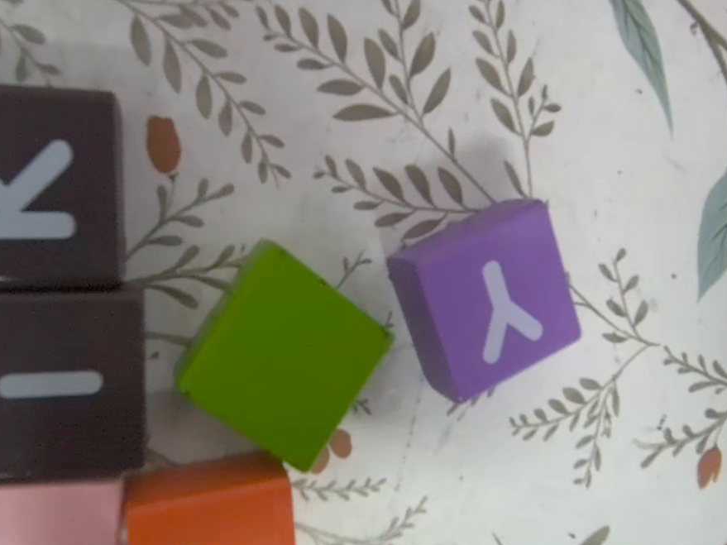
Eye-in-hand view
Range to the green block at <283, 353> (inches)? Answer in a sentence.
Measured from the camera, the green block at <283, 353> is 4.0 inches away.
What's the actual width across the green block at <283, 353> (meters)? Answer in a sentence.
From the image, the width of the green block at <283, 353> is estimated at 0.031 meters.
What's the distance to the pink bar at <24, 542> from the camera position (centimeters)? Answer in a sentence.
The distance from the camera to the pink bar at <24, 542> is 9.4 centimeters.
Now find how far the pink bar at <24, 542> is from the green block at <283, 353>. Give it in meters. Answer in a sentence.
Taking depth into account, the green block at <283, 353> and the pink bar at <24, 542> are 0.053 meters apart.
